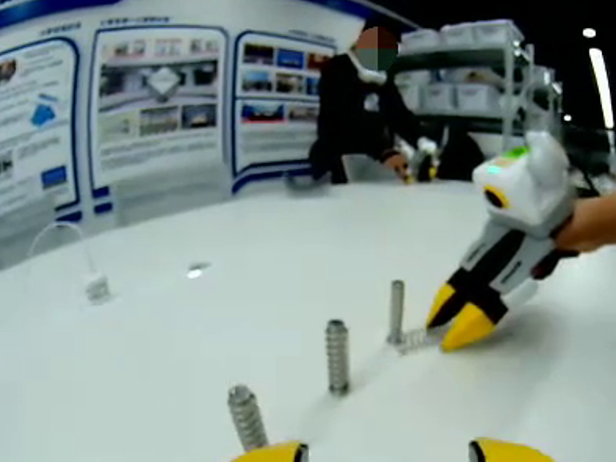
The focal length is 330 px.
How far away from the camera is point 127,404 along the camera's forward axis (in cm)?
21.4

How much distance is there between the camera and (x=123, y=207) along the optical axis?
0.946m

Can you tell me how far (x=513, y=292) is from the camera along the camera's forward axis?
224 millimetres

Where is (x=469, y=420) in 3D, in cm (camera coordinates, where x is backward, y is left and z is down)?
(-17.4, -10.3, 12.5)

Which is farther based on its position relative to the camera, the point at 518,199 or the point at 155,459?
the point at 518,199

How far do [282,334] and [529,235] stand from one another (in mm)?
244

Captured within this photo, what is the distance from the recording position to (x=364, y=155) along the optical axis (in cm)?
147.1

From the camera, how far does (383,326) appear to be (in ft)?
1.000

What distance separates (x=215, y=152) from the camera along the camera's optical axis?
2232mm

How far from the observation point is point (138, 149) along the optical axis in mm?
1887

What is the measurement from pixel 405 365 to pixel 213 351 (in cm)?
17.2

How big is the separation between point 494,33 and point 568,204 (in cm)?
254.5

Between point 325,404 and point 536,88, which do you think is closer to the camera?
point 325,404

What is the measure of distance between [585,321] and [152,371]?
1.480 ft

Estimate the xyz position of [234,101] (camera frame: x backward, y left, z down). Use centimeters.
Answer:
(-222.6, 55.6, -93.2)

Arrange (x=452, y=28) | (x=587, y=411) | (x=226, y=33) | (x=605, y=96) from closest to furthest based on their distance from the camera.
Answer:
(x=587, y=411), (x=226, y=33), (x=452, y=28), (x=605, y=96)

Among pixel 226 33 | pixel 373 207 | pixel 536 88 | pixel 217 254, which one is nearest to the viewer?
pixel 217 254

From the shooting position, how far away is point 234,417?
150 mm

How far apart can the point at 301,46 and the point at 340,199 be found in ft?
6.582

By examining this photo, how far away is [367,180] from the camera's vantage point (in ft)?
4.984

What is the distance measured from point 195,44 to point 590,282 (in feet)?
7.906

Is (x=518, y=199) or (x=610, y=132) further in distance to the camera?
(x=610, y=132)

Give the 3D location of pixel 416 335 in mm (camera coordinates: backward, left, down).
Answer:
(-283, -98, 96)
